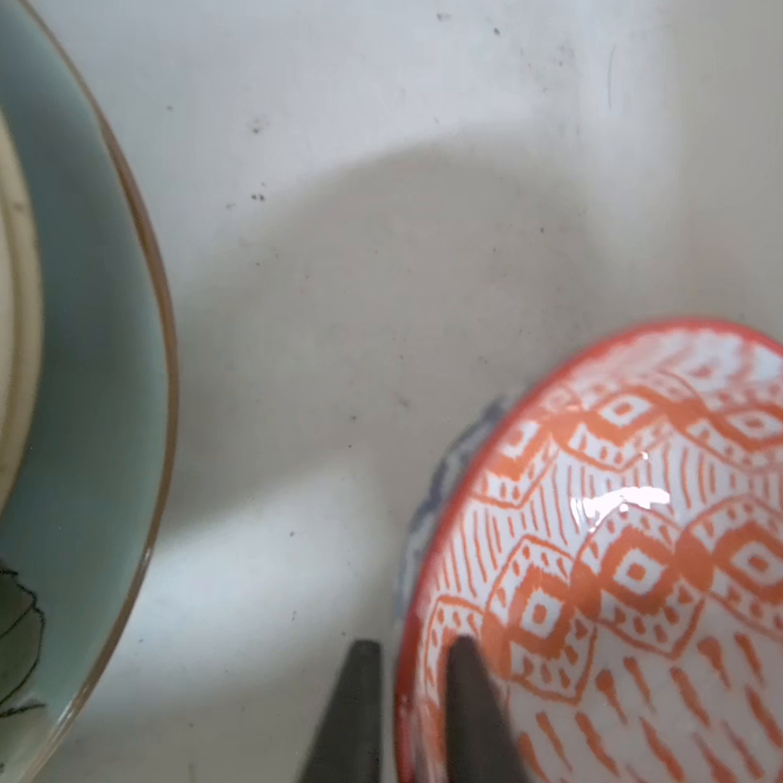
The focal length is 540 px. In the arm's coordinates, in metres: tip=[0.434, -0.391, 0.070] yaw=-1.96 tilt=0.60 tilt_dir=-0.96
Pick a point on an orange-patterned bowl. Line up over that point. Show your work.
Orange-patterned bowl: at (643, 541)
Spot straight below the gripper: (405, 677)
Error right in the image ≈ 0.072 m
Error up in the image ≈ 0.010 m
Image right, in the arm's axes = (cos(yaw), sin(yaw)) = (cos(-1.96), sin(-1.96)) = (-0.379, -0.925)
Image up, in the arm's axes = (-sin(yaw), cos(yaw)) = (0.925, -0.379)
Move = error right × image right + error up × image up = 0.072 × (-0.379, -0.925) + 0.010 × (0.925, -0.379) = (-0.018, -0.070) m
New position = tip + move = (0.434, -0.391) + (-0.018, -0.070) = (0.416, -0.461) m
Distance to move = √((-0.018)² + (-0.070)²) = 0.072 m
Lined up before the move (within 0.02 m)? 0.072 ≥ 0.02, so no
